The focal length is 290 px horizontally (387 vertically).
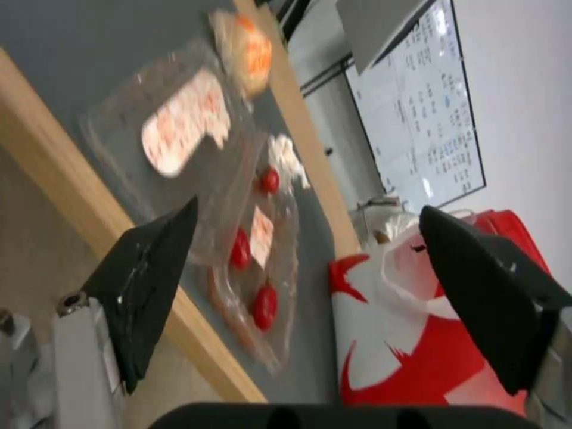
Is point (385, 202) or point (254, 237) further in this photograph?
point (385, 202)

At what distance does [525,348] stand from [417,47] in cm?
304.3

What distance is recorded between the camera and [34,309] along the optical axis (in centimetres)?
79.5

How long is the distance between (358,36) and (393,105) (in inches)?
53.23

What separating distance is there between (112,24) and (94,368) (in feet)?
0.72

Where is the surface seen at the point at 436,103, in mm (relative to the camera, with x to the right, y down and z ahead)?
(1472, -826, 2808)

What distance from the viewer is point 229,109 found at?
33.6 centimetres

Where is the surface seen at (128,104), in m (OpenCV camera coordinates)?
(-0.114, -0.061, 0.209)

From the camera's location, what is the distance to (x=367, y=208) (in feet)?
8.01

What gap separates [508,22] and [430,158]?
3.472 feet

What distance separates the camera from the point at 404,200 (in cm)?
339.0

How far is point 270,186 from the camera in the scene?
0.36 m

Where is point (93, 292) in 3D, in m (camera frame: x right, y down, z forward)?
(-0.050, 0.015, 0.075)

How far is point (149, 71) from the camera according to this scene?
23.8 cm

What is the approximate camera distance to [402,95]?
111.23 inches

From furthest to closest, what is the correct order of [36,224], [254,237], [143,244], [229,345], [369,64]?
[369,64] > [36,224] > [254,237] > [229,345] > [143,244]

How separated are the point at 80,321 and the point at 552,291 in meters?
0.12

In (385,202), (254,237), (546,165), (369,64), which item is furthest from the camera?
(546,165)

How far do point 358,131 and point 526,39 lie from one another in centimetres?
154.3

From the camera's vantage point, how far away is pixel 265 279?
0.954 ft

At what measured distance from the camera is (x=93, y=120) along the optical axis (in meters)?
0.18

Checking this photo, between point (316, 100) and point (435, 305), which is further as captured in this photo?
point (316, 100)
